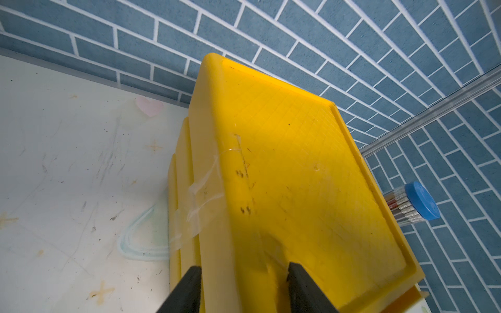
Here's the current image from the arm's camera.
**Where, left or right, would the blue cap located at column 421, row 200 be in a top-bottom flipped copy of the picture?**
right

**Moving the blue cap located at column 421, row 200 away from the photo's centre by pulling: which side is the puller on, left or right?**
right

